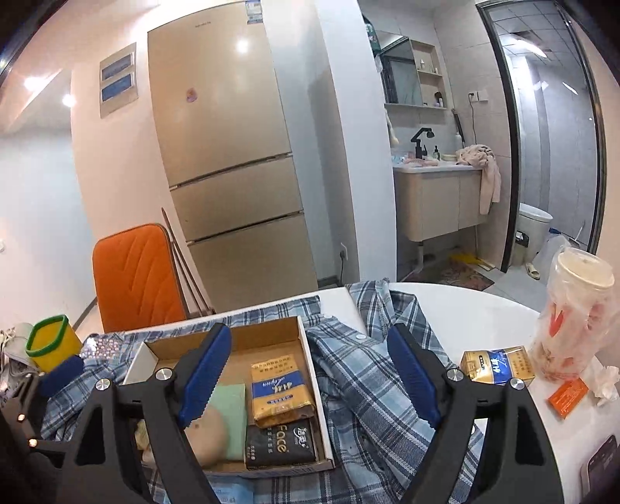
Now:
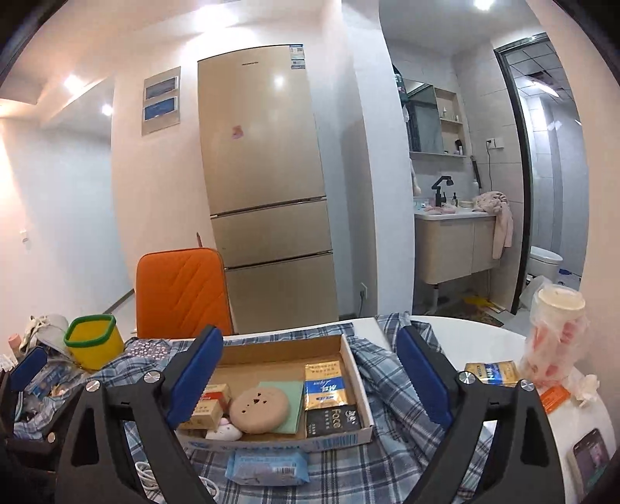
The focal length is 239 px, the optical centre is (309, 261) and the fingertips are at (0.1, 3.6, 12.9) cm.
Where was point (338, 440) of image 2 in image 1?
[287, 472]
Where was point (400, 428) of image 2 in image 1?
[373, 450]
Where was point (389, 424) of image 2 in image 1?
[359, 444]
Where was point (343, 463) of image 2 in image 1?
[299, 496]
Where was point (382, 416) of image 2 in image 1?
[351, 432]
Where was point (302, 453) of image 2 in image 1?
[244, 481]
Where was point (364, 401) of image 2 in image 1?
[321, 419]
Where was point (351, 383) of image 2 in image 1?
[311, 383]
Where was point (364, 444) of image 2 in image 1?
[325, 471]
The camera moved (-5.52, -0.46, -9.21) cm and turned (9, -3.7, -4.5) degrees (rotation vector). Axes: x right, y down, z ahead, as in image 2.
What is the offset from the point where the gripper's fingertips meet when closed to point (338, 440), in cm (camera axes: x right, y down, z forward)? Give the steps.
In image 1: (287, 472)
Lens distortion: too large to triangulate
Depth: about 20.1 cm
Right of the camera: about 3.0 cm
Down from the camera: about 19.2 cm
From the fingertips = (right, down, depth) - fingertips = (3.0, 19.2, 20.1) - (0.1, 3.6, 12.9) = (2.9, 15.6, 7.2) cm
Is that point where the fingertips would close? no
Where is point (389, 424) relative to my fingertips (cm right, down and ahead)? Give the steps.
In image 1: (359, 444)
Lens distortion: noticeable, but triangulation still works here
With the camera's turn undone = (359, 444) rotated by (-9, 3.7, 4.5) degrees = (366, 521)
Parallax in y = 521 - 424 = 97 px
Pixels from centre = 521 - 261 = 260 px
Depth = (focal length * move down - pixels from centre * move ahead) / parallax = (239 * (-0.46) - 260 * (-9.21)) / 97 = (-109.94 - (-2394.6)) / 97 = 2284.66 / 97 = 23.6 cm
Right of the camera: about 10.0 cm
Down from the camera: about 20.5 cm
From the fingertips = (right, down, depth) - fingertips = (10.0, 20.5, 23.6) - (0.1, 3.6, 12.9) = (9.9, 16.9, 10.7) cm
Is that point where the fingertips would close? no
